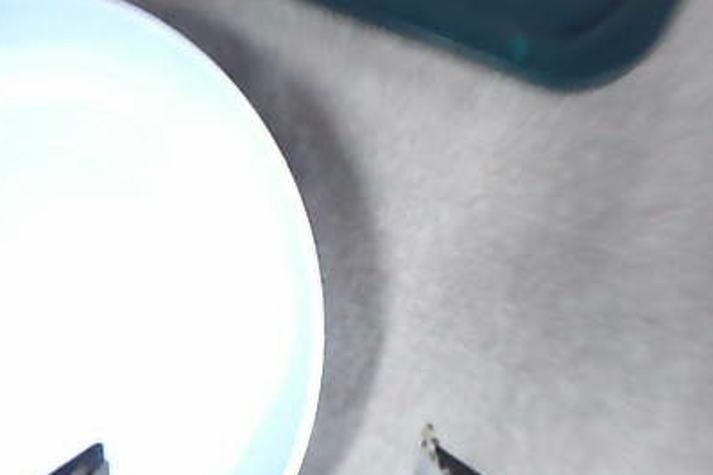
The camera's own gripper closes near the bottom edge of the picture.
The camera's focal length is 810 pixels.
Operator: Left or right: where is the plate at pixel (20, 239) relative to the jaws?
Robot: left
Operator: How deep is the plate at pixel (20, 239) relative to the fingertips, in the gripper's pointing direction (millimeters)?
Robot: 136
